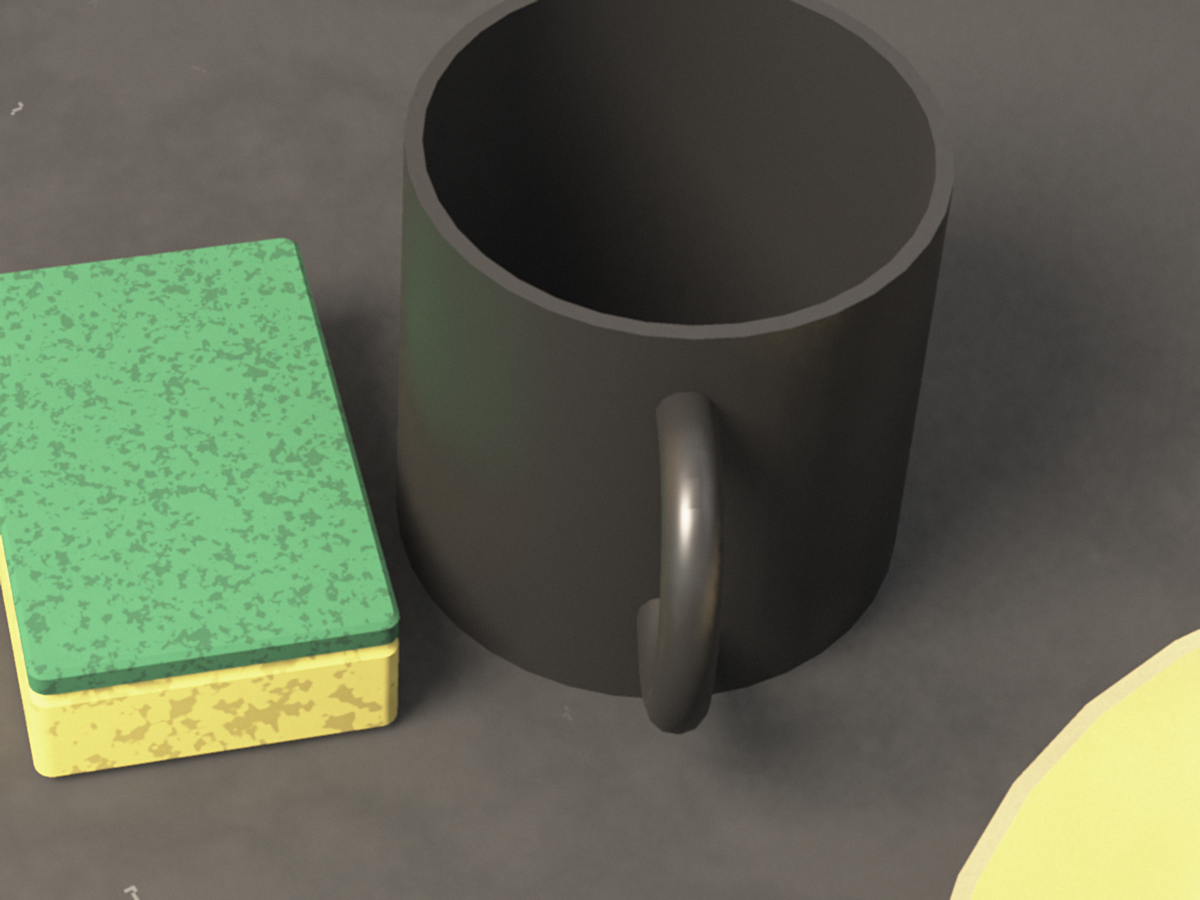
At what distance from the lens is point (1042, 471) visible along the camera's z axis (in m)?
0.71

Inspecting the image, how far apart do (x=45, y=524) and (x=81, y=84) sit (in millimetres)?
147

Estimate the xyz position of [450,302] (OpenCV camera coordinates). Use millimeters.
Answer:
(-24, -24, 626)

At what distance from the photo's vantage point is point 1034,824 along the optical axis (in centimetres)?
60.3

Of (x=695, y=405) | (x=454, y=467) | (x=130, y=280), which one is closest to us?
(x=695, y=405)

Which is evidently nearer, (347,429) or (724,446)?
(724,446)

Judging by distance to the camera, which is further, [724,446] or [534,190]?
[534,190]

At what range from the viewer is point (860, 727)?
66.8 cm

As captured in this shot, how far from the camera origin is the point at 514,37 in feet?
2.17

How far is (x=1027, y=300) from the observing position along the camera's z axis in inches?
29.23

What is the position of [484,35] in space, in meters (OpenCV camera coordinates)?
(-0.020, -0.070, 0.655)

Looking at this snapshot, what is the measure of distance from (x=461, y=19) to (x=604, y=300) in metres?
0.10

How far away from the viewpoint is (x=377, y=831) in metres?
0.65

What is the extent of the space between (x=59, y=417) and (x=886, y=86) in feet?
0.50

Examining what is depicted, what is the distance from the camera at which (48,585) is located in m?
0.64

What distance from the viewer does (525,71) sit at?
0.67m

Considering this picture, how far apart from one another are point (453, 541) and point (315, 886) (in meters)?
0.07
